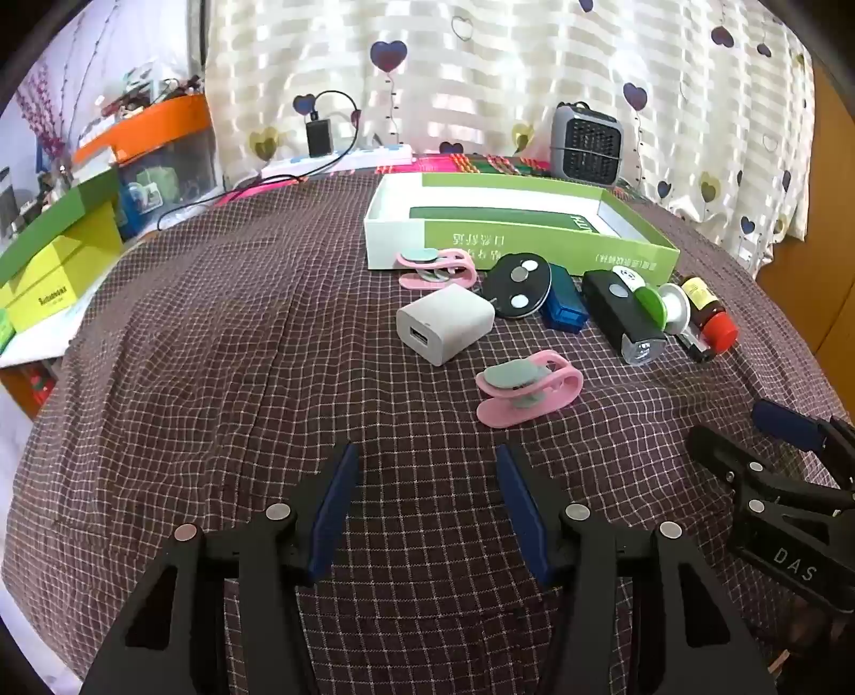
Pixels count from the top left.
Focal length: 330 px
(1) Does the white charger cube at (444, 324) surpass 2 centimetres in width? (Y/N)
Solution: Y
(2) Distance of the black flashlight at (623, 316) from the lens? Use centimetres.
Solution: About 15.6 centimetres
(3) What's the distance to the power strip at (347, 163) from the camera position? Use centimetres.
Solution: About 44.6 centimetres
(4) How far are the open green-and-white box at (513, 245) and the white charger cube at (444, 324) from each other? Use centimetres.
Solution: About 8.9 centimetres
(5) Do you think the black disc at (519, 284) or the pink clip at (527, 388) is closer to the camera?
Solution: The pink clip
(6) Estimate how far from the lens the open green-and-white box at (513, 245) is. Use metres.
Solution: About 0.198 metres
